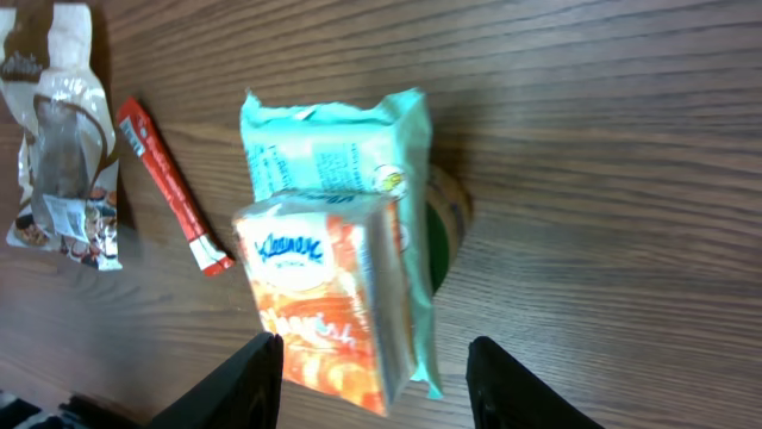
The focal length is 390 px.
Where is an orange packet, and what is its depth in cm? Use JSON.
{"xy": [318, 246], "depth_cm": 11.4}
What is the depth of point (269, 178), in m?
0.148
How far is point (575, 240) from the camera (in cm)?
21.4
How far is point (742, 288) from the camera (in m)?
0.190
